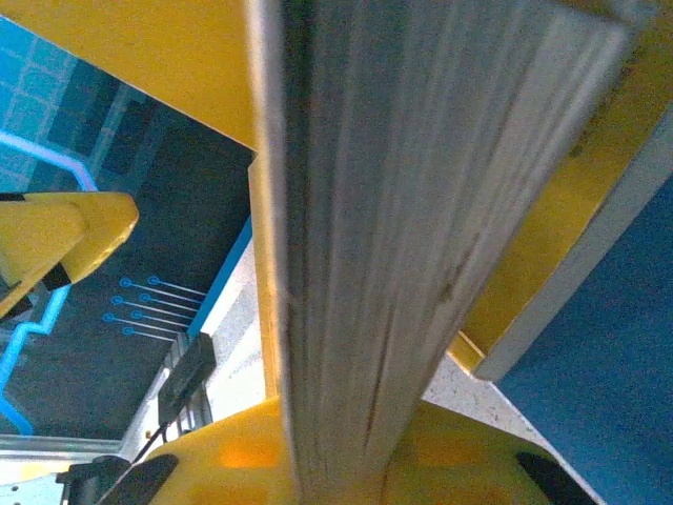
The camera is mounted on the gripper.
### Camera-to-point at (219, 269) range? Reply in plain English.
Maybe 73.6 centimeters.

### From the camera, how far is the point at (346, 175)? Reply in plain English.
About 4.4 centimeters.

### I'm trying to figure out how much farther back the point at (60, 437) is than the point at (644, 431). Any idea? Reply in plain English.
Looks like 67.8 centimeters.

